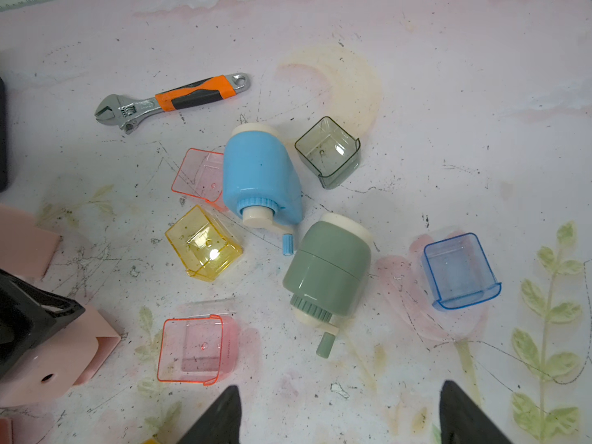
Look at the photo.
- The green sharpener: how far in front of the fingers, along the direction the hand points?
A. 4.9 cm
B. 7.2 cm
C. 15.6 cm
D. 10.6 cm
- D
- Where along the depth axis is the pink tray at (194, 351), counting from the camera?
A. 27.8 cm
B. 18.4 cm
- A
- left shift needed to align gripper with the pink tray?
A. Yes
B. No
- A
- For alignment with the green sharpener, what lateral step should the arm take? Measure in centimetres.
- Left by 0.8 cm.
